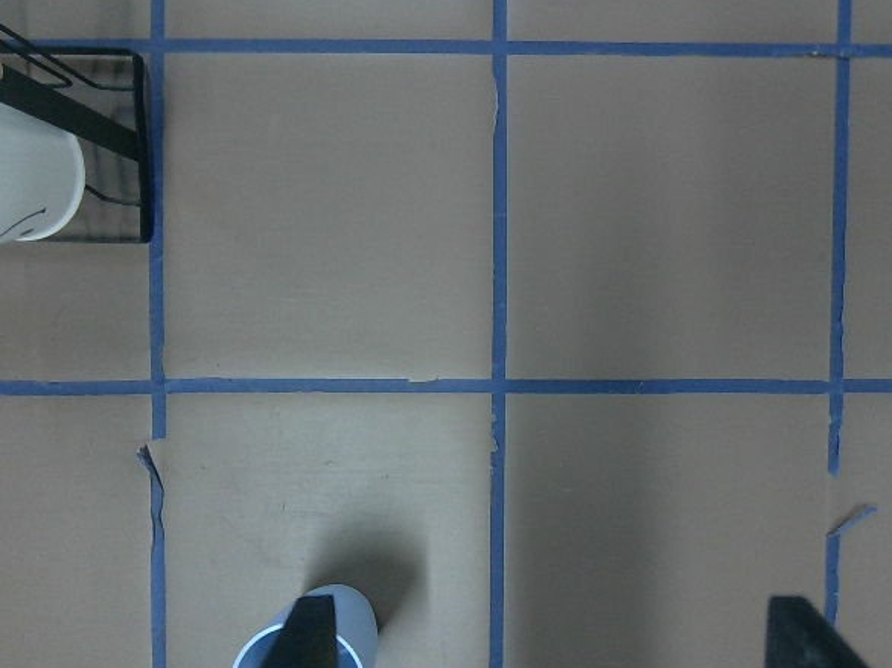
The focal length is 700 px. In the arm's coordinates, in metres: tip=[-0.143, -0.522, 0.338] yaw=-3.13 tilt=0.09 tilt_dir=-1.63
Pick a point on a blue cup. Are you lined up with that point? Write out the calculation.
Blue cup: at (352, 621)
Where the gripper would land: (506, 431)
Error right in the picture ≈ -0.101 m
Error up in the picture ≈ -0.116 m
Picture right, in the arm's axes = (cos(yaw), sin(yaw)) = (cos(-3.13), sin(-3.13)) = (-1.000, -0.012)
Picture up, in the arm's axes = (-sin(yaw), cos(yaw)) = (0.012, -1.000)
Move = error right · picture right + error up · picture up = -0.101 · (-1.000, -0.012) + (-0.116) · (0.012, -1.000) = (0.100, 0.117) m
Goal = tip + move = (-0.143, -0.522) + (0.100, 0.117) = (-0.043, -0.405) m
Distance to move = √(0.100² + 0.117²) = 0.154 m
Lined up (within 0.02 m)? 0.154 ≥ 0.02, so no
